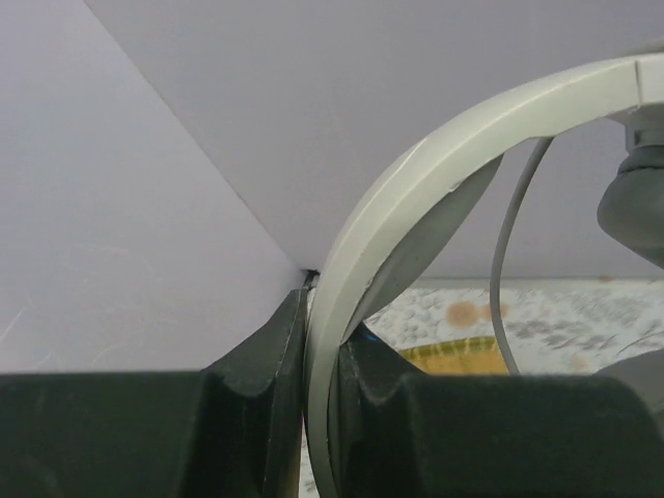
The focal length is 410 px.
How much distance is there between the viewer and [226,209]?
0.554 meters

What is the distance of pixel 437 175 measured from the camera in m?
0.091

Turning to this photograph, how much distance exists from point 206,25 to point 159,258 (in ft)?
0.808

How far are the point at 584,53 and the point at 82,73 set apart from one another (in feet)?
1.450

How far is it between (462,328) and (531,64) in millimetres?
309

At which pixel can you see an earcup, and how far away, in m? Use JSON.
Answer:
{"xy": [633, 202], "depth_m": 0.113}

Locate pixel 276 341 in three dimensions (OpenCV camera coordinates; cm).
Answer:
(-1.1, 2.1, 9.5)

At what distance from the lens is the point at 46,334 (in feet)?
1.158

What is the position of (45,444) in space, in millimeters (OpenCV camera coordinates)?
(-21, 14, 30)

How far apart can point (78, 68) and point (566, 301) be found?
1.901ft

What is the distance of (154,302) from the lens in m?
0.448

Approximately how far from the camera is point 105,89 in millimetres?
408

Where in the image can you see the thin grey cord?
(495, 276)

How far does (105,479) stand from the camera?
1.11 inches

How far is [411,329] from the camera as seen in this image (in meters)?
0.540

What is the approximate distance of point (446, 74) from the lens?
35.7 cm

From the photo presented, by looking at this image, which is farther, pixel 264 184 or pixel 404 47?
pixel 264 184

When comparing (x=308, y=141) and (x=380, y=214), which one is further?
(x=308, y=141)

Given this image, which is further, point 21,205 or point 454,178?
point 21,205
